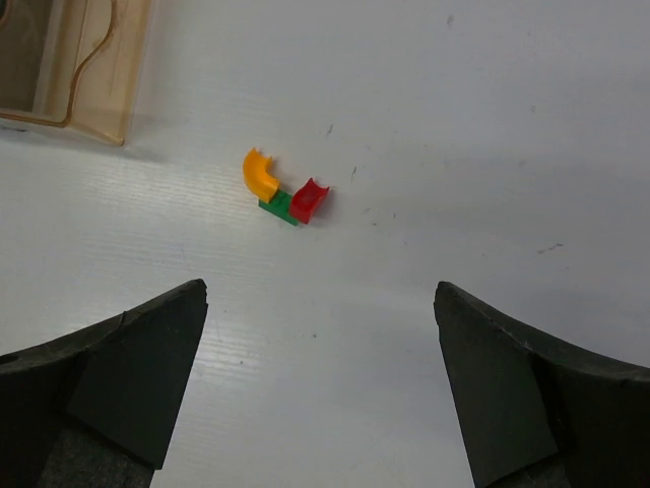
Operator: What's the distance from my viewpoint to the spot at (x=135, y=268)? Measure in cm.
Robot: 30.4 cm
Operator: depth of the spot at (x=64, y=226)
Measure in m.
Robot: 0.309 m
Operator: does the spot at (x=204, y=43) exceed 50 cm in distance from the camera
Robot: nope
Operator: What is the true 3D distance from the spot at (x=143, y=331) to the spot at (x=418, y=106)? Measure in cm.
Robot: 25.2 cm
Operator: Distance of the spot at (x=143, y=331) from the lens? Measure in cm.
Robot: 10.2 cm
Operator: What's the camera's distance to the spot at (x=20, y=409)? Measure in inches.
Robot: 2.4 in
